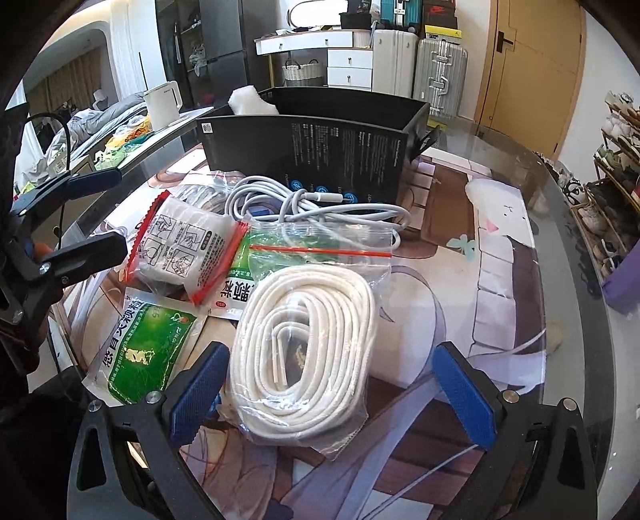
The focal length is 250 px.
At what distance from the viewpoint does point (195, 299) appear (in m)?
0.124

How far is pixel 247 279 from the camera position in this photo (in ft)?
0.434

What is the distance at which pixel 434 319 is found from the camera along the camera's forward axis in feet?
0.421

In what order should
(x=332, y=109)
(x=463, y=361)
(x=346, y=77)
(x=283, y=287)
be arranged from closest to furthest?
1. (x=463, y=361)
2. (x=283, y=287)
3. (x=332, y=109)
4. (x=346, y=77)

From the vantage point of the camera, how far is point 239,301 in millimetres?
130

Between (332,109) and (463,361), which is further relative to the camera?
(332,109)

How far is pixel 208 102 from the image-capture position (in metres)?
1.903

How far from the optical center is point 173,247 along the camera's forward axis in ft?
0.383

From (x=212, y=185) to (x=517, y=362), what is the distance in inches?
10.06

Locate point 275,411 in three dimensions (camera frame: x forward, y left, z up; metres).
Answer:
(0.083, 0.022, -0.051)

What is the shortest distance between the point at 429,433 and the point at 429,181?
21.3 cm

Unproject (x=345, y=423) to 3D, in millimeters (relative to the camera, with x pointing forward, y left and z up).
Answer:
(85, -5, -58)

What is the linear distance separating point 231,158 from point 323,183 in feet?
0.287

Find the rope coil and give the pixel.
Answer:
(303, 356)

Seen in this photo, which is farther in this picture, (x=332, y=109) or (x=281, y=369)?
(x=332, y=109)

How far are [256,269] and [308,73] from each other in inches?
83.57

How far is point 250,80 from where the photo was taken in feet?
5.142

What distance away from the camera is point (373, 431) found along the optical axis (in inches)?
3.72

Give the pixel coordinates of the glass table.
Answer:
(560,248)
